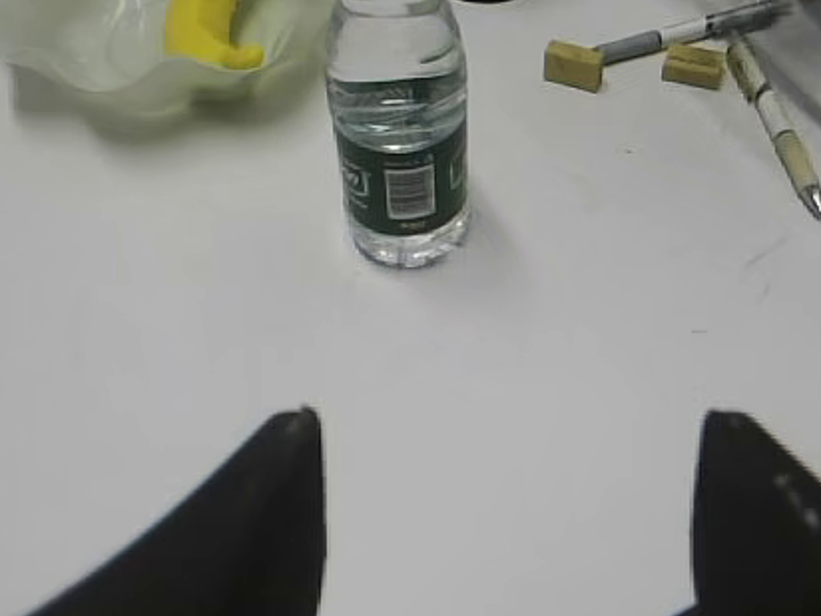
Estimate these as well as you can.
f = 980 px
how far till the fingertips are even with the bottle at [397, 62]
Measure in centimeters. 27.1 cm
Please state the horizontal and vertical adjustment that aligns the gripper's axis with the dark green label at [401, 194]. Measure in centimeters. 4.0 cm to the left and 6.5 cm down
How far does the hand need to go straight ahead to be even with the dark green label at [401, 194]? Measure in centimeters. 29.3 cm
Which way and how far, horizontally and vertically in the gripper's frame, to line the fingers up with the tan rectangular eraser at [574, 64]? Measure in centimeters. 4.4 cm to the right and 3.8 cm down
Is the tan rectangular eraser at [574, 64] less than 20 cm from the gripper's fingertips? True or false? false
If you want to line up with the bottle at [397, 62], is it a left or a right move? left
